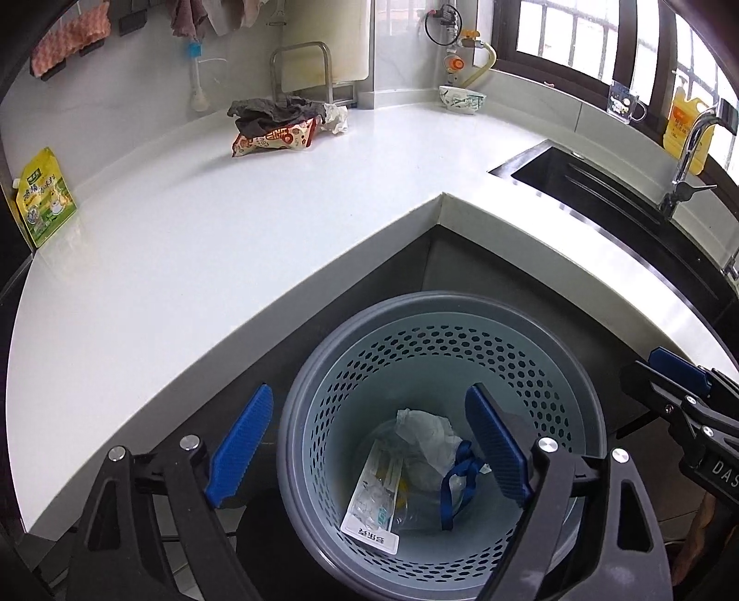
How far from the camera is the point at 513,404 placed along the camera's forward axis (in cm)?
28.9

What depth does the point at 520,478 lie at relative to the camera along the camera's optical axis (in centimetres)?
6.0

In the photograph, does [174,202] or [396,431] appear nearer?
[174,202]

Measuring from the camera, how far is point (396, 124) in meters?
0.41

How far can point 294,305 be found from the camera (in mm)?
174

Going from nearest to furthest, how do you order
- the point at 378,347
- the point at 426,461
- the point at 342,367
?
the point at 342,367 → the point at 378,347 → the point at 426,461

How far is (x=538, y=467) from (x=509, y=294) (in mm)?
243

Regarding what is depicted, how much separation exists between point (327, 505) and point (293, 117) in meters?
0.43

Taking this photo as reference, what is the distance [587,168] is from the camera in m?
0.43

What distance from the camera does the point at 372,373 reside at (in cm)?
29.3

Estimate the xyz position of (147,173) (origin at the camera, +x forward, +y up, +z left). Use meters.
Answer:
(0.337, 0.239, 0.388)

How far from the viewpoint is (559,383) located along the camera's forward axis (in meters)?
0.22

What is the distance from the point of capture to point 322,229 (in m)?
0.20

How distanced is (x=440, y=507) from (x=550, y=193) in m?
0.67

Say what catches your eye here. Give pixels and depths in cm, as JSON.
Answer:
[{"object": "counter", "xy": [184, 241], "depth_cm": 19.6}, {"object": "bin", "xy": [323, 370], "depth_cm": 21.2}, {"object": "dark rag", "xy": [272, 114], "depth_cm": 28.3}]

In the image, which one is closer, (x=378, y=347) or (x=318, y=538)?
(x=318, y=538)

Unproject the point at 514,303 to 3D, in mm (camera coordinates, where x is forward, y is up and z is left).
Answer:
(277, 7, -155)

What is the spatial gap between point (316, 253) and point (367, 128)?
32.6 centimetres
